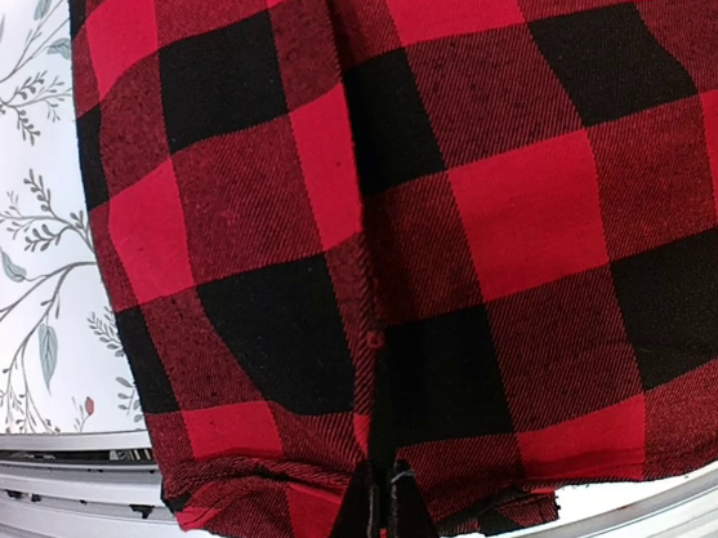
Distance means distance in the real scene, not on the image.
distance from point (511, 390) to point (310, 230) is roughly 7.1 cm
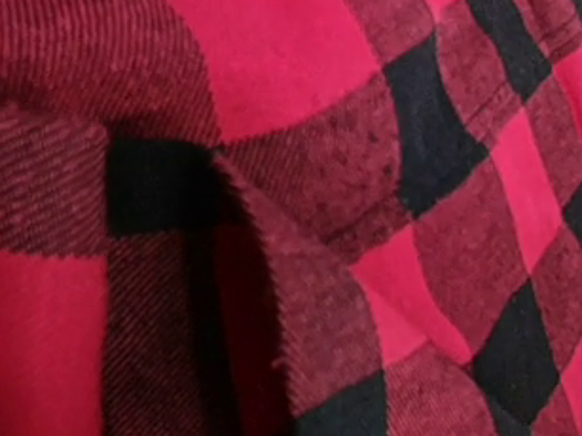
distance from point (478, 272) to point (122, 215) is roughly 9.9 cm
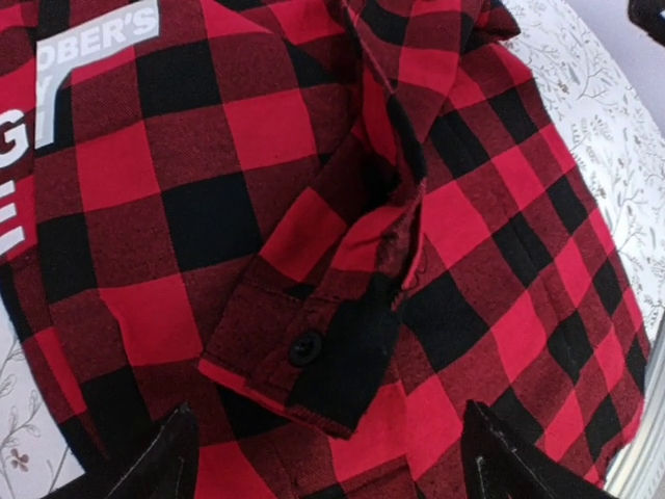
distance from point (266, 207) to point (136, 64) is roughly 9.9 cm
